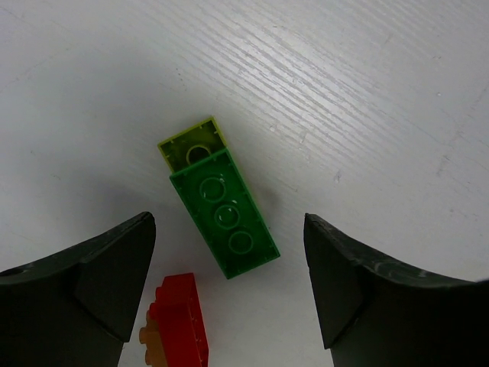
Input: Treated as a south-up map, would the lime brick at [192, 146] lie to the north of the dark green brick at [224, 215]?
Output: no
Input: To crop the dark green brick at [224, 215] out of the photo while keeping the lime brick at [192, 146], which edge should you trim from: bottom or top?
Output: bottom
